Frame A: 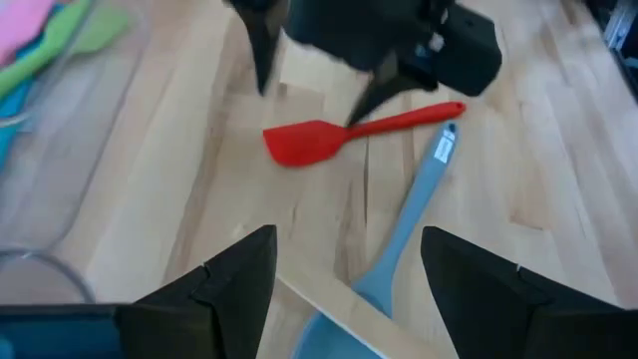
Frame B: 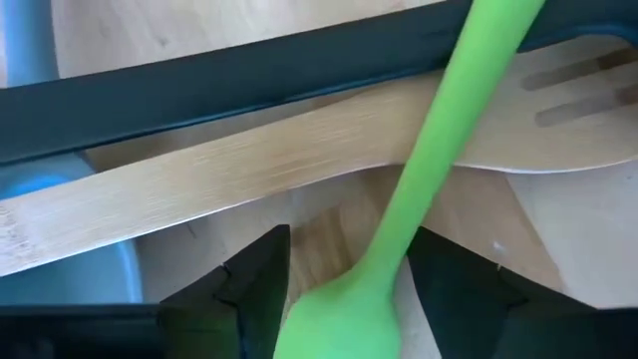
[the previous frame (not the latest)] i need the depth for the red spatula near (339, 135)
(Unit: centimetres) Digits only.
27.7
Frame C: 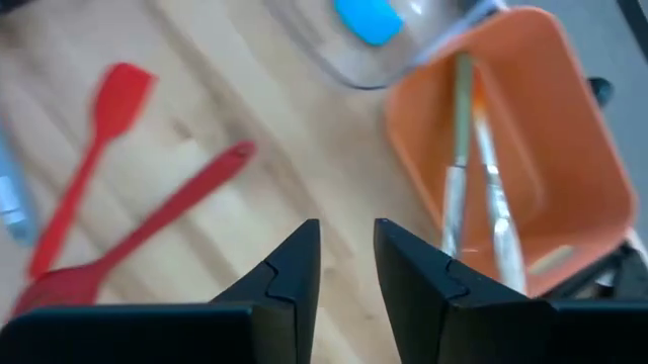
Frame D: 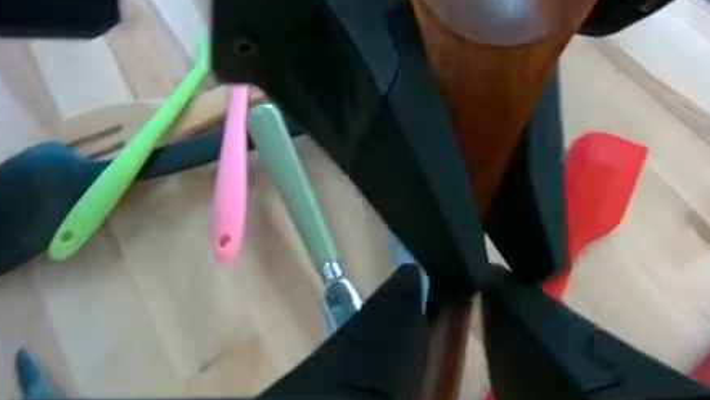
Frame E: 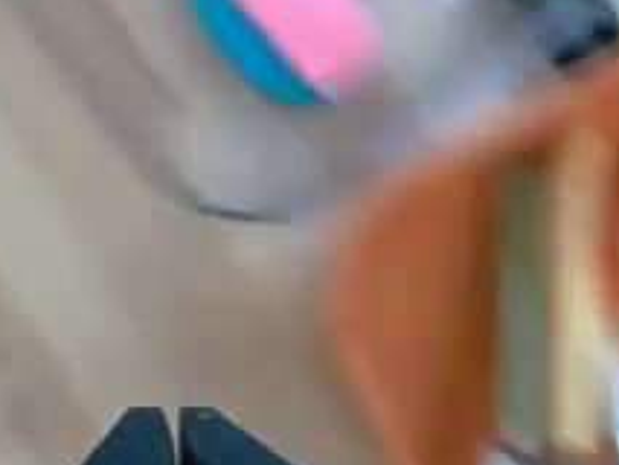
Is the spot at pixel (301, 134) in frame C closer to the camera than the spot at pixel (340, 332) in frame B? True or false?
False.
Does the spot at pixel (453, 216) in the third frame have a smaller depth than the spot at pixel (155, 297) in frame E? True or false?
True.
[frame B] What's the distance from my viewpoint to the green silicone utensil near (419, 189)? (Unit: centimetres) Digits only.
8.3
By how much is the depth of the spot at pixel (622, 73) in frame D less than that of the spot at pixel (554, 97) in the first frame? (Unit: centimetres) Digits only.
8.6
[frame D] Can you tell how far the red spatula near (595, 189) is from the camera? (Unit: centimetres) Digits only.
26.3
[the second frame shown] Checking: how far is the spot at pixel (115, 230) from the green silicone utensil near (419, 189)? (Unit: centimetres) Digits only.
8.2
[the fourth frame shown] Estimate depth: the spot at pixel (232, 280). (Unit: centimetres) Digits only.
28.4
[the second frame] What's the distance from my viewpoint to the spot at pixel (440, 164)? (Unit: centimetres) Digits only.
8.0
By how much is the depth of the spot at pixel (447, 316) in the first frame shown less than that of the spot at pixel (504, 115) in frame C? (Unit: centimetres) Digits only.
23.0
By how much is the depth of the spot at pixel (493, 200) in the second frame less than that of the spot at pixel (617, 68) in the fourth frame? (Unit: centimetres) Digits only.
19.1
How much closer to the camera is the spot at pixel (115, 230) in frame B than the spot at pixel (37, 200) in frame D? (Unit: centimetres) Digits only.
20.9
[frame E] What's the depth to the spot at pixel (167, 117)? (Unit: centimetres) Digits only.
34.7
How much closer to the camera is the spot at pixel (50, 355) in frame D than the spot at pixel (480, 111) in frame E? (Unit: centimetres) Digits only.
8.6
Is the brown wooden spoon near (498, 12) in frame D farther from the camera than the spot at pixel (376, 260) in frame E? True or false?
False.
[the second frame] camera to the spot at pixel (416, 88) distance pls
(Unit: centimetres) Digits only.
8.7
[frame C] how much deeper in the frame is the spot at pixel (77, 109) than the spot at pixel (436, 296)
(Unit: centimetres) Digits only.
22.0
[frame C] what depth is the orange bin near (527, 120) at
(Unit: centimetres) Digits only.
31.0
